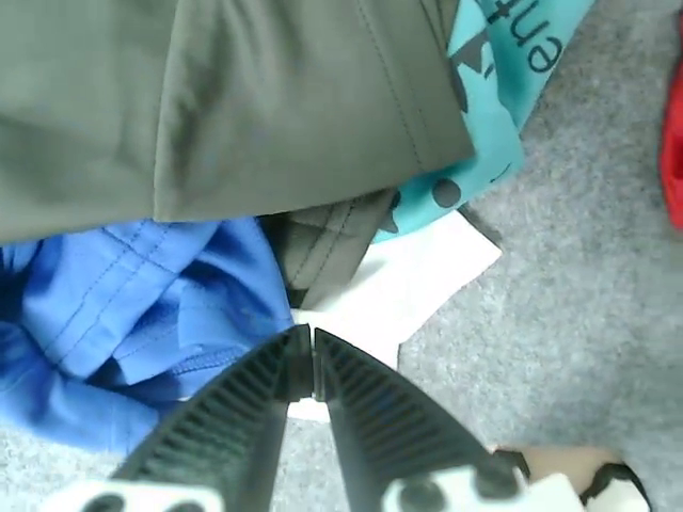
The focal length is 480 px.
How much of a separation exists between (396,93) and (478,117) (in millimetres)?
30

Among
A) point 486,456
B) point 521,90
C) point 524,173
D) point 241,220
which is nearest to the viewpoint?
point 486,456

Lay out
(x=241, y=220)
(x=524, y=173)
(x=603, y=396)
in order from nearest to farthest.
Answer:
(x=241, y=220), (x=524, y=173), (x=603, y=396)

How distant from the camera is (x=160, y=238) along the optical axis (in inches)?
5.60

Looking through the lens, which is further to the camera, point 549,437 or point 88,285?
point 549,437

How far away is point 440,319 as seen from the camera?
0.227 metres

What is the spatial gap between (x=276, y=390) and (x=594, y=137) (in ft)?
0.564

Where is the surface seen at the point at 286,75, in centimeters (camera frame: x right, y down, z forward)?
(-1.7, -5.8, 15.3)

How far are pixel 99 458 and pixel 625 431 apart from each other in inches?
10.84

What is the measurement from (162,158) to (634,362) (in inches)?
8.76

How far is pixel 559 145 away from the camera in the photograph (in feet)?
0.664

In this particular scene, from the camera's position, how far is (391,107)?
154mm

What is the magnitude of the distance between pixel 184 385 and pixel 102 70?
4.50 inches

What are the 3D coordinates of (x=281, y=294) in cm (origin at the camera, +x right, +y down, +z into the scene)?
(-2.0, 1.3, 16.2)

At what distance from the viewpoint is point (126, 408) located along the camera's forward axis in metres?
0.170

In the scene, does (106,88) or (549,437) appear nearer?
(106,88)

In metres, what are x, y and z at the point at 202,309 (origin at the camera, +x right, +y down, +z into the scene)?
(-0.042, 0.016, 0.146)

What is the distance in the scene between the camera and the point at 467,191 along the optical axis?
0.565ft

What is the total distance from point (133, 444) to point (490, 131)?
0.165m

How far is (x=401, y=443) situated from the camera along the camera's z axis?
0.288 feet

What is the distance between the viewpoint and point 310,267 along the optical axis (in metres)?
0.165

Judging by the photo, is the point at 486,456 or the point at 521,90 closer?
the point at 486,456

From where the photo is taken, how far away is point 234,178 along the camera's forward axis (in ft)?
0.477
